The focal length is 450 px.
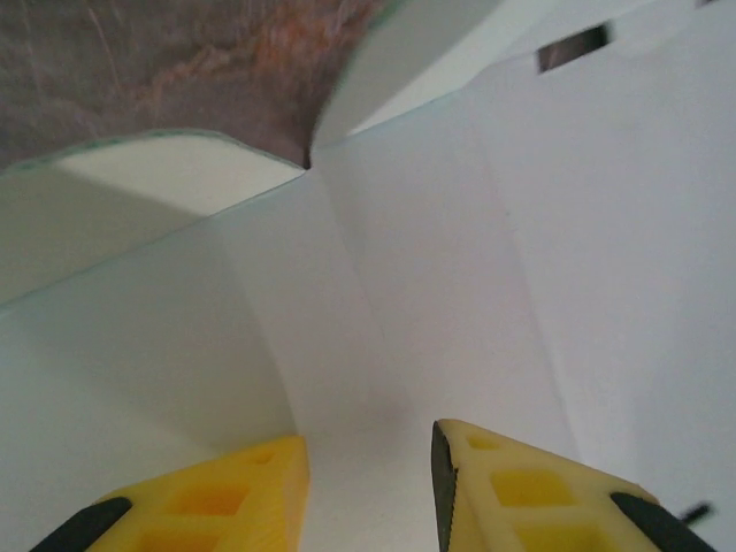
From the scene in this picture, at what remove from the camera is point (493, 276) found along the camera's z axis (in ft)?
0.355

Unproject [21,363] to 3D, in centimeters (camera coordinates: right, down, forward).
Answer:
(-6.0, 1.5, 7.9)

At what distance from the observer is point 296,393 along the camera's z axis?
0.096m

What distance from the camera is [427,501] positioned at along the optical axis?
111mm

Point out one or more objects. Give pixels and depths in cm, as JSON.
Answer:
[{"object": "bent sheet", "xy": [518, 230], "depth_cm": 10.9}]

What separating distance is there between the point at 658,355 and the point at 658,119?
2.63 inches

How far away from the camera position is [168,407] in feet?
0.289

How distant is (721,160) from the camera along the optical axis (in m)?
0.128

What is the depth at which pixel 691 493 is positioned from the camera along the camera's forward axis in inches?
5.79

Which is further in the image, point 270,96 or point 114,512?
point 270,96

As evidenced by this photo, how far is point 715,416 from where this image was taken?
0.145 meters

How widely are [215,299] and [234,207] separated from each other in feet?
0.060

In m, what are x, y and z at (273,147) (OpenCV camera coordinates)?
(-0.017, -0.025, 0.087)

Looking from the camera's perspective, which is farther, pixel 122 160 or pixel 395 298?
pixel 395 298

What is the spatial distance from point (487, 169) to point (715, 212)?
3.14 inches

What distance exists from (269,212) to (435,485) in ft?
0.202

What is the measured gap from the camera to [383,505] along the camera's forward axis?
0.107 metres

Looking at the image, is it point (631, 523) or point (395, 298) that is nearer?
point (631, 523)
